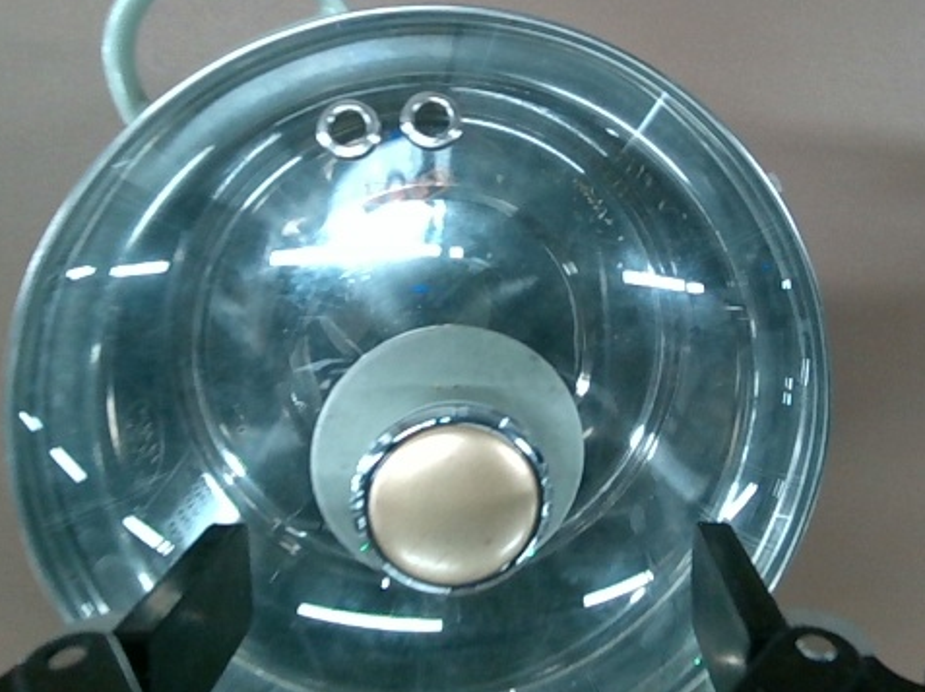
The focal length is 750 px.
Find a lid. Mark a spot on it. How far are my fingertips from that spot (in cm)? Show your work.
Where the fingertips would meet: at (472, 538), depth: about 16.4 cm
Lid: at (439, 377), depth: about 17.4 cm
Forward = object depth - fingertip depth = 17.4 - 16.4 = 1.0 cm
Right of the fingertips: about -0.8 cm
Down from the fingertips: about -3.4 cm
Straight-line distance = sqrt(forward^2 + right^2 + down^2) = sqrt(1.0^2 + (-0.8)^2 + (-3.4)^2) = 3.6 cm
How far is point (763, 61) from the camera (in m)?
0.359
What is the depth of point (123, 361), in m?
0.202
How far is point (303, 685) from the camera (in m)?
0.199
